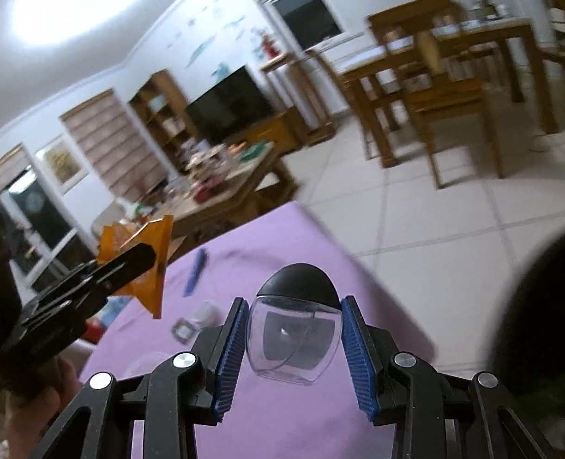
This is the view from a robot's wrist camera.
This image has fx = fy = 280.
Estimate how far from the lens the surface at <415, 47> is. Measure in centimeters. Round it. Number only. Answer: 110
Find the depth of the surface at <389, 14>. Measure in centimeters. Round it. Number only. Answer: 98
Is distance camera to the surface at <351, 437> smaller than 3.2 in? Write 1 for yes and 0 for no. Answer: 0
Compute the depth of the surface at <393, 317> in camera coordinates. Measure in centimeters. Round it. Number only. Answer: 24
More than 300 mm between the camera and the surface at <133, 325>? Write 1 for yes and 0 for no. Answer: 1
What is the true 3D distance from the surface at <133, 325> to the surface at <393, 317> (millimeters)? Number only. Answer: 472
